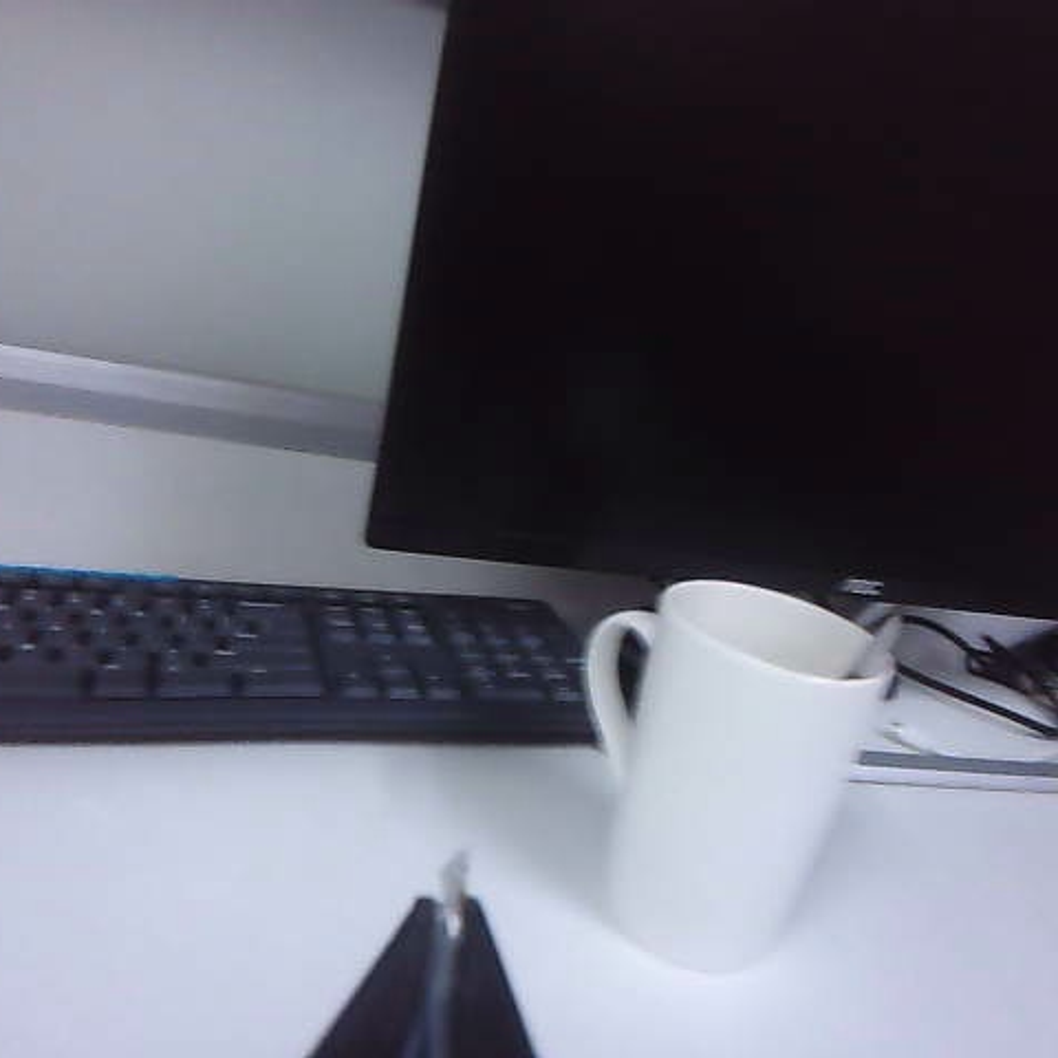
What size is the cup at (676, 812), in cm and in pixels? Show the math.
True size ~ 13.9 cm
Edge pixels: (624, 936), (770, 591)
Size in pixels = sqrt((770 - 624)**2 + (936 - 591)**2) = 375 px
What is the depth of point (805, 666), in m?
0.382
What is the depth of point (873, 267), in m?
0.475
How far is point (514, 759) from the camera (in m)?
0.466
